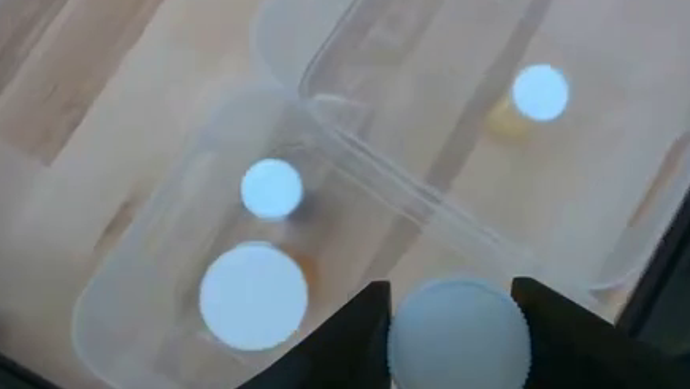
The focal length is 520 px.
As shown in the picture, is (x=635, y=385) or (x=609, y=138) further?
(x=609, y=138)

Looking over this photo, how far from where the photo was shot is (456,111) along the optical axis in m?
0.301

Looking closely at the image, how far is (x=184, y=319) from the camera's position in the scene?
0.298m

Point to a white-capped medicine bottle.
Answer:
[460, 351]

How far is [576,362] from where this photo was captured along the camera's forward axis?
2.72 inches

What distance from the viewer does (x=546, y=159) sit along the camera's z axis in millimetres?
297

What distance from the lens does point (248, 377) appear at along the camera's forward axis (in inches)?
11.59

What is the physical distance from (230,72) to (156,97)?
0.044 metres

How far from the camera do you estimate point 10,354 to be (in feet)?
0.982

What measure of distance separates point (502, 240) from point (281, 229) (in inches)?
5.06

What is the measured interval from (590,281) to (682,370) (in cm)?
25.5

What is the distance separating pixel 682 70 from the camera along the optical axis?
0.298 metres

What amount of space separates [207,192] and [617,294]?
24.9 centimetres

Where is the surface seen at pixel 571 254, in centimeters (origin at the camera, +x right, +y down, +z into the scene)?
(13.5, 3.6, 29.2)

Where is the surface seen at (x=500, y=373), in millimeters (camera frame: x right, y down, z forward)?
(28, 32, 87)

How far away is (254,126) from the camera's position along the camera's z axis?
11.98 inches

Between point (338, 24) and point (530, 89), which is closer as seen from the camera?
point (530, 89)
